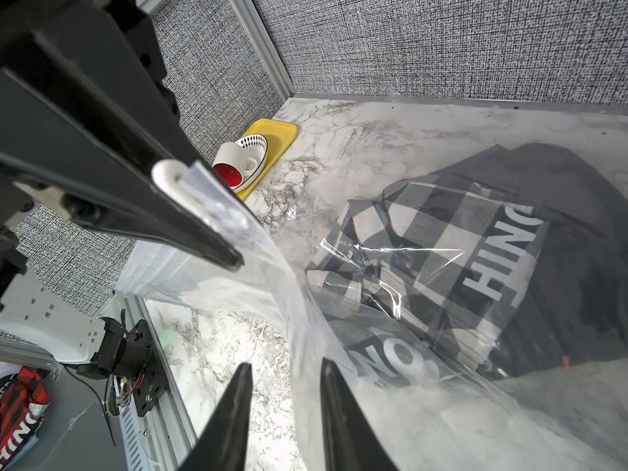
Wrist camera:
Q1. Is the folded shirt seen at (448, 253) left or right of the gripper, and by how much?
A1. 18.3 centimetres to the right

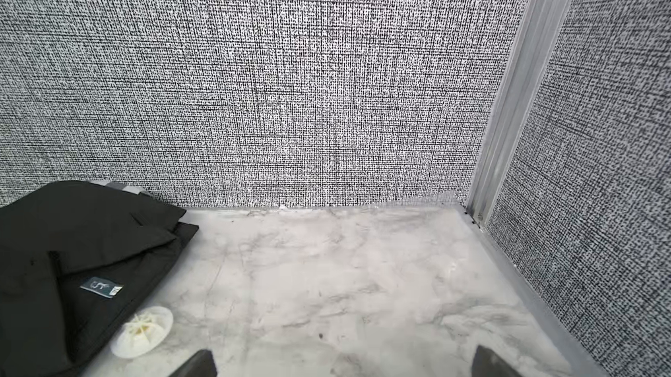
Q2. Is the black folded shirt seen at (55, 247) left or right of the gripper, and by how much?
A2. 33.5 centimetres to the left

